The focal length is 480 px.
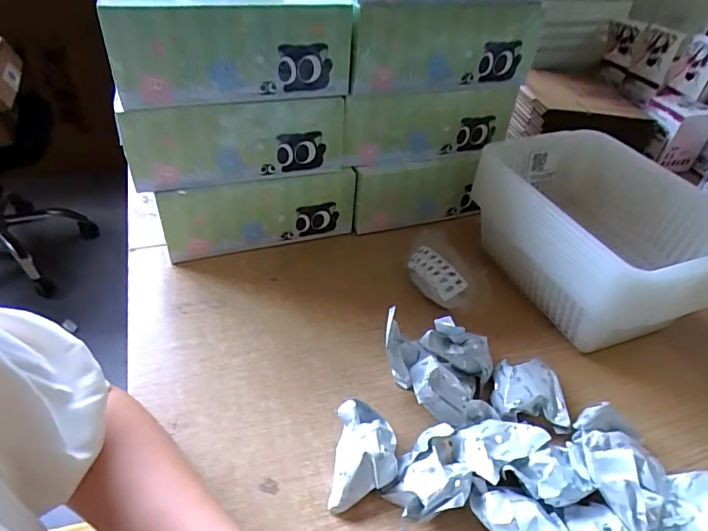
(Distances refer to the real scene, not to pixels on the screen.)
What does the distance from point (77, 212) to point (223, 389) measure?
1.981 m

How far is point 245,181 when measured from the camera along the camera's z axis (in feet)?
1.950

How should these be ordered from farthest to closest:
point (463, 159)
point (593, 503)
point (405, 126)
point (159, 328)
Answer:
1. point (463, 159)
2. point (405, 126)
3. point (159, 328)
4. point (593, 503)

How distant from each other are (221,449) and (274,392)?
73 mm

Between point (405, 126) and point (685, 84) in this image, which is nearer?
point (405, 126)

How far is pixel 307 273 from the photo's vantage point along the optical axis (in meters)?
0.617

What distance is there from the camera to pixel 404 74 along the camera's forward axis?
568 millimetres

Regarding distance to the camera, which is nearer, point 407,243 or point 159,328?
point 159,328

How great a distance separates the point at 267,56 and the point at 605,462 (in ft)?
1.597

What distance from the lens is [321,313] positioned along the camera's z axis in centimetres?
56.0

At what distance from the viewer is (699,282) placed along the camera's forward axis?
0.436m

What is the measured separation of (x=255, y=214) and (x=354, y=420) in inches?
11.79

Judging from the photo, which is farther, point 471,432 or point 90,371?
point 471,432

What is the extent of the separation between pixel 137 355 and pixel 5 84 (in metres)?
1.429

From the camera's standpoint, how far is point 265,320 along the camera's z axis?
545mm

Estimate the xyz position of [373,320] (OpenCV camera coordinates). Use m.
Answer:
(0.022, 0.064, 0.557)

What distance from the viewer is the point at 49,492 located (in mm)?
305

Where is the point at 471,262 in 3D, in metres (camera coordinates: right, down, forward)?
(0.162, -0.004, 0.664)

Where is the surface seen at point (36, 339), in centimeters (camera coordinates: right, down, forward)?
(-22.2, 5.2, 33.9)

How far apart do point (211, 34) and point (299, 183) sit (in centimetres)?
19.5

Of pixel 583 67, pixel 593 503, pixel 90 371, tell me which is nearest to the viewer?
pixel 90 371

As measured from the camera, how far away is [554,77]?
106.0cm

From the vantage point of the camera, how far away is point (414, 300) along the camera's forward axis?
0.597m
